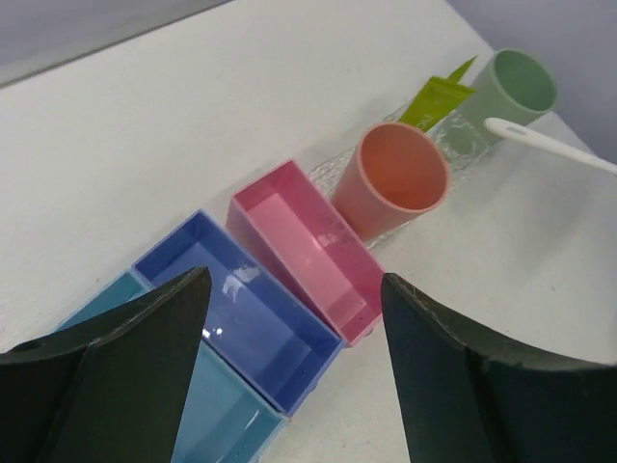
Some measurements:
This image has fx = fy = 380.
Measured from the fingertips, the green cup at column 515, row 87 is 445 mm away.
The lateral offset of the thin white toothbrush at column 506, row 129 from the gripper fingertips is 190 mm to the right.
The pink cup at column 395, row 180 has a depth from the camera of 385 mm.
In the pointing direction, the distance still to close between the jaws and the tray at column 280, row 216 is 195 mm.
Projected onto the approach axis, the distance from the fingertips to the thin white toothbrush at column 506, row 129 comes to 223 mm.
